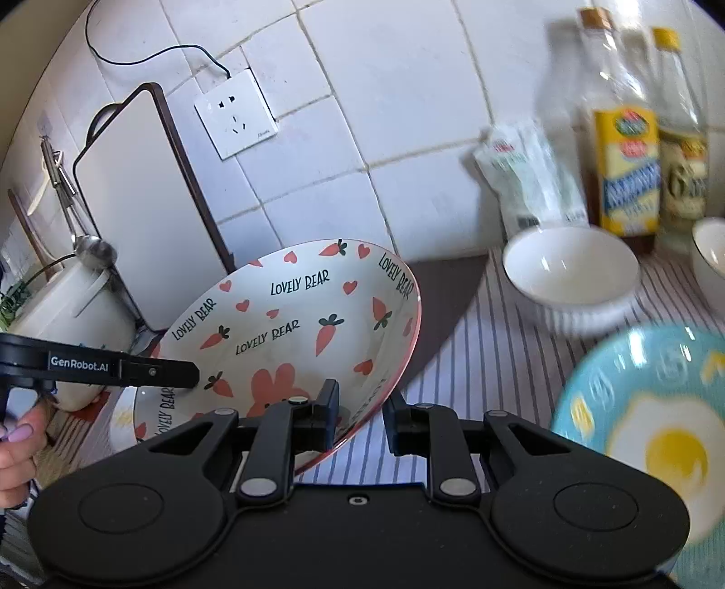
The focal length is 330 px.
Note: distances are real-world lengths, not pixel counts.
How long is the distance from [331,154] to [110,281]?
48.6 cm

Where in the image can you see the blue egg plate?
[644,408]

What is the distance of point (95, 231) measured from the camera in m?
0.437

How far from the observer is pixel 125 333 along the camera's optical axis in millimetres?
544

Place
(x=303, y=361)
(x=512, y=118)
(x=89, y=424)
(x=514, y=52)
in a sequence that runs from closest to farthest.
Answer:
(x=303, y=361) → (x=514, y=52) → (x=512, y=118) → (x=89, y=424)

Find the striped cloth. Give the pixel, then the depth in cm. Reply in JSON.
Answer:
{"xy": [476, 363], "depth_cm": 26.3}

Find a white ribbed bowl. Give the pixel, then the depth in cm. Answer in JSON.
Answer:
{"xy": [571, 277], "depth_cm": 25.5}

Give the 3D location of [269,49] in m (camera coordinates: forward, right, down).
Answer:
(0.266, -0.095, -0.286)

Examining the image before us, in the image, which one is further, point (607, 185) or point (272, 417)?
point (607, 185)

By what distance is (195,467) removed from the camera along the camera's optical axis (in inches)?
2.38

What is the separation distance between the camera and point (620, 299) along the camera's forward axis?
182 mm

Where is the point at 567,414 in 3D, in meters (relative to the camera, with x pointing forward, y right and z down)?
(0.170, 0.125, 0.059)

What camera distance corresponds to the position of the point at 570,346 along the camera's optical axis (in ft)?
0.777

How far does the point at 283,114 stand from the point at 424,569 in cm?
39.7

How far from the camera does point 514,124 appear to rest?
27.7 cm

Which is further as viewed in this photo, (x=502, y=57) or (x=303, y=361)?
(x=502, y=57)

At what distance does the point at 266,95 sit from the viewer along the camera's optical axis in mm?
306

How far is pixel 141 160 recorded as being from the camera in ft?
1.126

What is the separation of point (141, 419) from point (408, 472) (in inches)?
7.08

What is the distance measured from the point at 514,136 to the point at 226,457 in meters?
0.354
